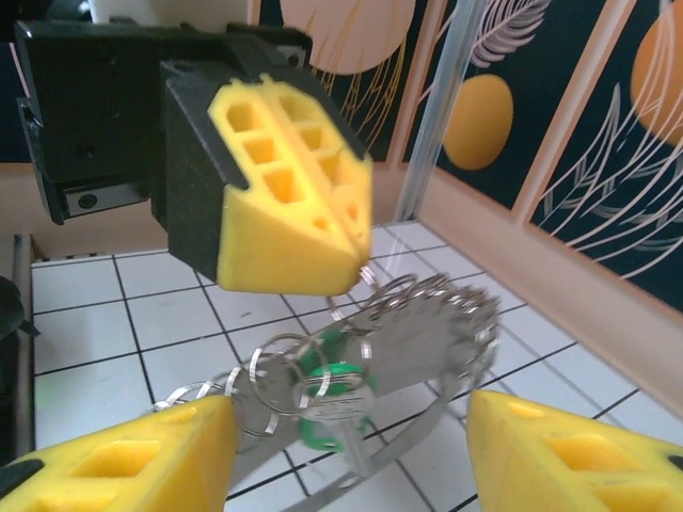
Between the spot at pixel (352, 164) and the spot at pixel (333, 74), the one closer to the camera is the spot at pixel (352, 164).
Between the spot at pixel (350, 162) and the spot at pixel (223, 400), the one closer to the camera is the spot at pixel (223, 400).
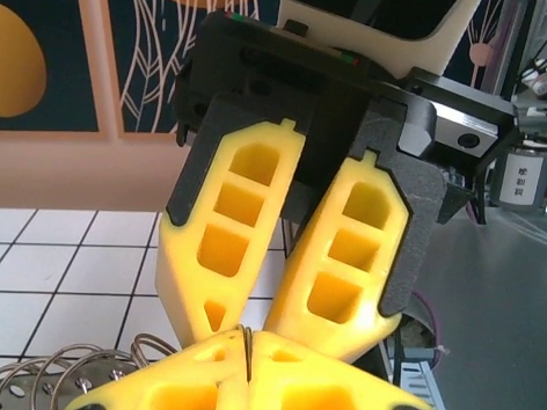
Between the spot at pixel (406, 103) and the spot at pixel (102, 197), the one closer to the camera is the spot at pixel (406, 103).
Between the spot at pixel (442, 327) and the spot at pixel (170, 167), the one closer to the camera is the spot at pixel (442, 327).
